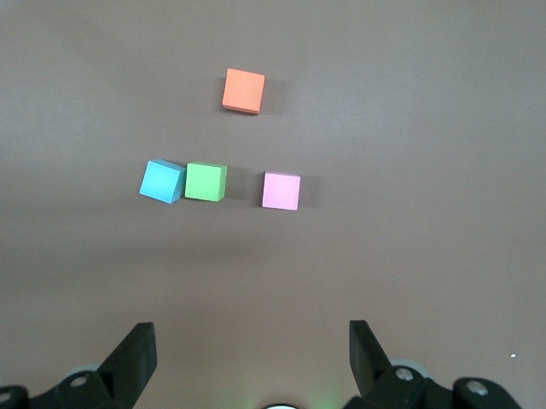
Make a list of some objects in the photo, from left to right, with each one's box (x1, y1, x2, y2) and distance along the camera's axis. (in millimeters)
blue cube: [140, 159, 186, 204]; 576 mm
green cube: [185, 163, 227, 201]; 575 mm
orange cube: [223, 68, 264, 114]; 552 mm
pink cube: [262, 172, 300, 210]; 580 mm

